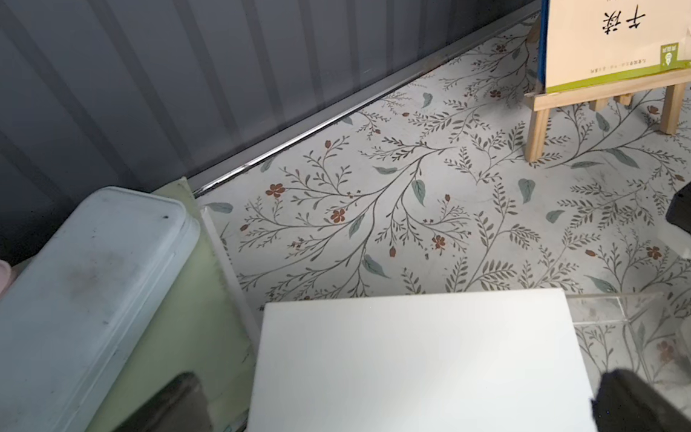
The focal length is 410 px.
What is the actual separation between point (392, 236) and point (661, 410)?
334 mm

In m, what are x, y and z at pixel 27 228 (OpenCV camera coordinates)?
(-0.295, 0.007, 0.435)

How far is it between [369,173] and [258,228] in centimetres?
12.7

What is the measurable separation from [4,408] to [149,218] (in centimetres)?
11.2

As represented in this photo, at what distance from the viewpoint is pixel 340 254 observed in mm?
406

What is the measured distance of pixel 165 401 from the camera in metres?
0.093

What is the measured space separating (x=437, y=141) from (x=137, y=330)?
332mm

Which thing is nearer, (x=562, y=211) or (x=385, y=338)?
(x=385, y=338)

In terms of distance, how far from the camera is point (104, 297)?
274 millimetres

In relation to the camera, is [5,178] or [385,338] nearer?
[385,338]

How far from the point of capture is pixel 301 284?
15.52 inches

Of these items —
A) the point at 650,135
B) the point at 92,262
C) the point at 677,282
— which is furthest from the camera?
the point at 650,135

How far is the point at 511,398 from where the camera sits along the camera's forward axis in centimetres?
19.7

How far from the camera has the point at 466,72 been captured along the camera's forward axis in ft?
1.701

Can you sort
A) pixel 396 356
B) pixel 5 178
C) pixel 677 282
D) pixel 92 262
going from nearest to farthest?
1. pixel 396 356
2. pixel 92 262
3. pixel 677 282
4. pixel 5 178

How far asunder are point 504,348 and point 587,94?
0.941 feet

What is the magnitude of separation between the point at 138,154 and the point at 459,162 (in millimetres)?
337

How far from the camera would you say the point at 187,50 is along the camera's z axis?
0.388 m

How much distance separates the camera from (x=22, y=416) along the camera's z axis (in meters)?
0.247

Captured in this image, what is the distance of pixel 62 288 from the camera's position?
28.3 cm

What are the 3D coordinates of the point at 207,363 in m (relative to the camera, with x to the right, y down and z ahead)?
(-0.081, 0.082, 0.275)

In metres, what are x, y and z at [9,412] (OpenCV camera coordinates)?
(-0.169, 0.091, 0.249)

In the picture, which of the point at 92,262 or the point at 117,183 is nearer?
the point at 92,262
